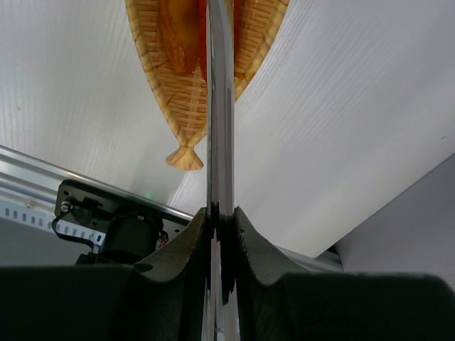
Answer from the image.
Euclidean distance, fingertips → the orange fish-shaped tray at 180,92? Round it. Write numbers in words.
Answer: Four inches
